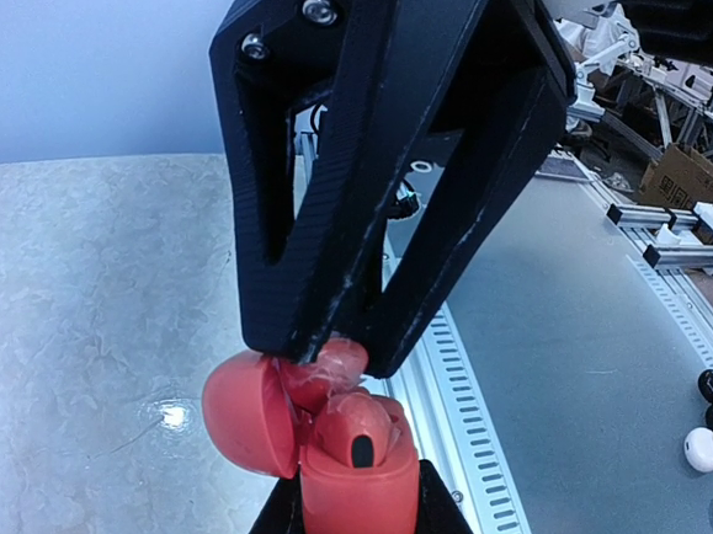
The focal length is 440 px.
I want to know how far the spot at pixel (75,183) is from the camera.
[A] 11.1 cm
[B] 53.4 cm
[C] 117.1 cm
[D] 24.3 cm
B

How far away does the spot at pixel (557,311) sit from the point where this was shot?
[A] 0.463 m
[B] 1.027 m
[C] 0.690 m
A

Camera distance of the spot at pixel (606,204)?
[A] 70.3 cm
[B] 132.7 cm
A

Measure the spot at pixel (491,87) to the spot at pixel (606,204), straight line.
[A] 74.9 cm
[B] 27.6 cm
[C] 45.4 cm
A

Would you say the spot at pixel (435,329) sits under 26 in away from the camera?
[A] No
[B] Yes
B

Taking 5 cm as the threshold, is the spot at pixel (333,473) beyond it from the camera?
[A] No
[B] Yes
B

